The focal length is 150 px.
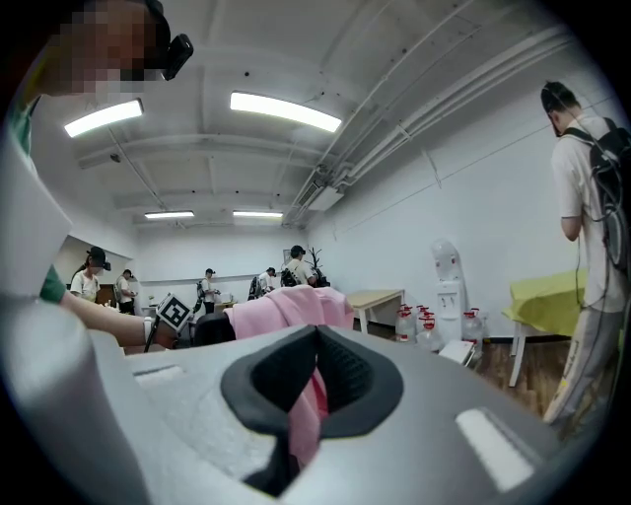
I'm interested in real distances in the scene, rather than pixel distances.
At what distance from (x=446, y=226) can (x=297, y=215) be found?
157.10 inches

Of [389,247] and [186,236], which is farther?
[186,236]

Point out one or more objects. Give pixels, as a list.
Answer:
- garment [285,308]

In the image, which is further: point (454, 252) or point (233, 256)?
point (233, 256)

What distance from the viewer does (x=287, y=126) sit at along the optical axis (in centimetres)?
212.1

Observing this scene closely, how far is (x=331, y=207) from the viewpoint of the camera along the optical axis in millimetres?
4122

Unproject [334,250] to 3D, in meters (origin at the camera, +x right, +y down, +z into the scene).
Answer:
(0.515, -0.038, 4.072)

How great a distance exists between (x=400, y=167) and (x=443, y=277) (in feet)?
6.184

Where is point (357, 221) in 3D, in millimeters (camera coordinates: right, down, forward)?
(924, -670, 3229)

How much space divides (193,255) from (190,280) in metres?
0.781

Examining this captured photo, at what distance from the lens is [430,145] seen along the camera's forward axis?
5.360 ft

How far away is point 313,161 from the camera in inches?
114.05

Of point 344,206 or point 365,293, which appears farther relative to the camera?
point 344,206

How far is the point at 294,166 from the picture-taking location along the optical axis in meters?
3.065

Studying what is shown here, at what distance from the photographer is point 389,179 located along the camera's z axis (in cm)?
238.6

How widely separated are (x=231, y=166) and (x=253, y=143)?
787mm

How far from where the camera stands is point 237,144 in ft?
7.200

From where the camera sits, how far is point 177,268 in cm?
365.6
